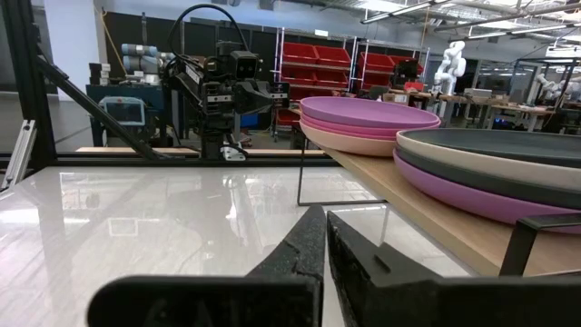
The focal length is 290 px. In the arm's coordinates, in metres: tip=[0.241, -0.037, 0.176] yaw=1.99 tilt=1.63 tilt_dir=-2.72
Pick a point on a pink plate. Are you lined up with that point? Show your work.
Pink plate: pixel (378, 148)
Going straight down, the gripper lands: below the picture
Gap right in the picture ~ 0.088 m
Gap up in the picture ~ 0.222 m
Picture right, in the arm's axes = (cos(yaw), sin(yaw)) = (cos(1.99), sin(1.99)) = (-0.407, 0.913)
Picture up, in the arm's axes = (-sin(yaw), cos(yaw)) = (-0.913, -0.407)
Move = gap right * picture right + gap up * picture up = 0.088 * (-0.407, 0.913) + 0.222 * (-0.913, -0.407) = (-0.239, -0.010) m
Goal = tip + move = (0.241, -0.037) + (-0.239, -0.010) = (0.002, -0.047) m
Length of the move = sqrt((-0.239)**2 + (-0.010)**2) = 0.239 m
Lined up (within 0.02 m)? 0.239 >= 0.02, so no
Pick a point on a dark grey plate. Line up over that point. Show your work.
Dark grey plate: pixel (554, 196)
Going straight down, the gripper lands: below the picture
Gap right in the picture ~ 0.135 m
Gap up in the picture ~ 0.049 m
Picture right, in the arm's axes = (cos(yaw), sin(yaw)) = (cos(1.99), sin(1.99)) = (-0.407, 0.913)
Picture up, in the arm's axes = (-sin(yaw), cos(yaw)) = (-0.913, -0.407)
Move = gap right * picture right + gap up * picture up = 0.135 * (-0.407, 0.913) + 0.049 * (-0.913, -0.407) = (-0.100, 0.103) m
Goal = tip + move = (0.241, -0.037) + (-0.100, 0.103) = (0.141, 0.066) m
Length of the move = sqrt((-0.100)**2 + 0.103**2) = 0.144 m
Already lined up (within 0.02 m)? 0.144 >= 0.02, so no
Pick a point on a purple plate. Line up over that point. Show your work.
Purple plate: pixel (359, 107)
Going straight down, the gripper lands: below the picture
Gap right in the picture ~ 0.096 m
Gap up in the picture ~ 0.370 m
Picture right, in the arm's axes = (cos(yaw), sin(yaw)) = (cos(1.99), sin(1.99)) = (-0.407, 0.913)
Picture up, in the arm's axes = (-sin(yaw), cos(yaw)) = (-0.913, -0.407)
Move = gap right * picture right + gap up * picture up = 0.096 * (-0.407, 0.913) + 0.370 * (-0.913, -0.407) = (-0.377, -0.063) m
Goal = tip + move = (0.241, -0.037) + (-0.377, -0.063) = (-0.136, -0.100) m
Length of the move = sqrt((-0.377)**2 + (-0.063)**2) = 0.382 m
Already lined up (within 0.02 m)? 0.382 >= 0.02, so no
